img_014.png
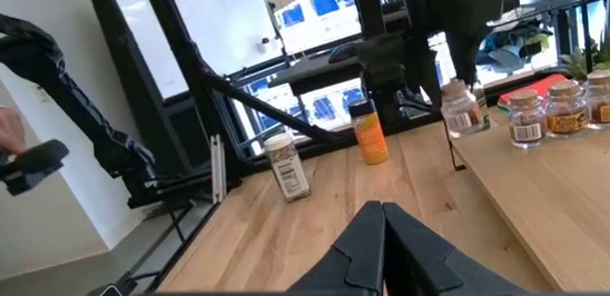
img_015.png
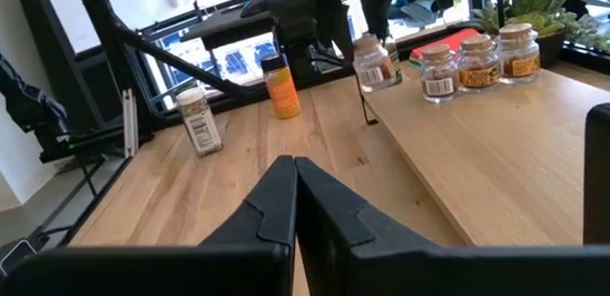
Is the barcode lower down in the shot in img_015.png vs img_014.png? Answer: No.
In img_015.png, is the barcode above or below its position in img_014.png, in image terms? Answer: Above.
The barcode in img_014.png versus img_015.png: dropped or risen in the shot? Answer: Dropped.
